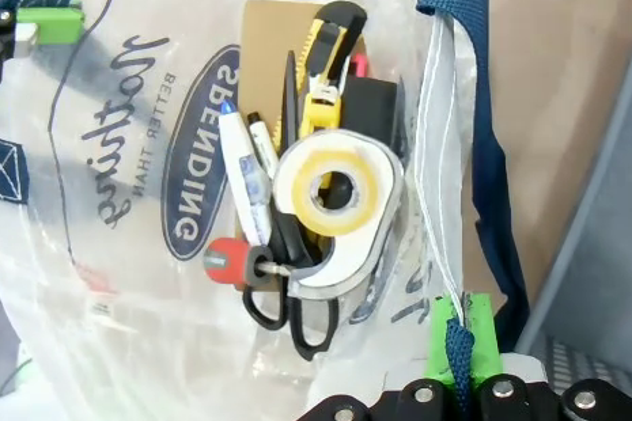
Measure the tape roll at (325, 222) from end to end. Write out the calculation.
True size: about 3.9 cm
Opposite edges: (335, 150), (335, 236)
Size in pixels = 236 - 150 = 86 px
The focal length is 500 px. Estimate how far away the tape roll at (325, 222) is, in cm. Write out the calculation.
Distance from the camera = focal length * true size / size in pixels = 500 * 3.9 / 86 = 22.7 cm
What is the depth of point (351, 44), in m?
0.235
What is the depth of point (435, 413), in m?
0.096
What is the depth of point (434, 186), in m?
0.128
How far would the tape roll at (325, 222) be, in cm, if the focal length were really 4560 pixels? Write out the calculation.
Distance from the camera = focal length * true size / size in pixels = 4560 * 3.9 / 86 = 206.8 cm
